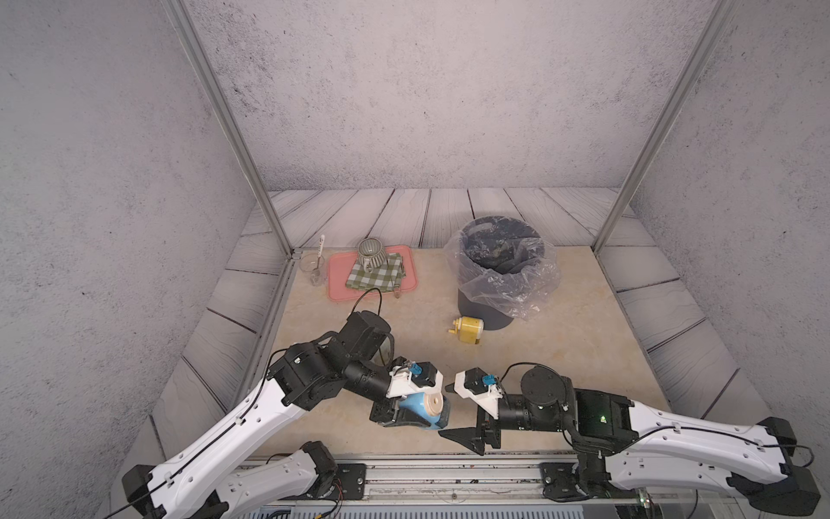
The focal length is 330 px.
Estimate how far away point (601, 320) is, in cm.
103.6
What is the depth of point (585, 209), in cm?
114.4
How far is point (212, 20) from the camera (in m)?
0.74
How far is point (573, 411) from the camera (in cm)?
46.9
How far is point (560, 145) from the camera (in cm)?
97.1
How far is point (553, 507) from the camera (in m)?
0.71
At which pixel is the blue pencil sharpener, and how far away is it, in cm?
(429, 405), 55.6 cm
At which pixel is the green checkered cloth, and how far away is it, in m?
(389, 276), 1.127 m
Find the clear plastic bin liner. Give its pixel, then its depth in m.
(502, 260), 0.991 m
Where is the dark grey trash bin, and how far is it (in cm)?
(499, 257), 97.4 cm
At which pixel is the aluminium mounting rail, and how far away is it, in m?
(346, 480), 0.744 m
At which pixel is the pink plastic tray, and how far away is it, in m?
(340, 264), 1.188 m
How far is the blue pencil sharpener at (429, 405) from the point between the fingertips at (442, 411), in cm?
5.3
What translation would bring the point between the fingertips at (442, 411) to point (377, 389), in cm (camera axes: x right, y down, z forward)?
-10.9, -6.5, -6.5
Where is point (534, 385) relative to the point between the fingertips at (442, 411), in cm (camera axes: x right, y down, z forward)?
12.9, -8.9, -11.7
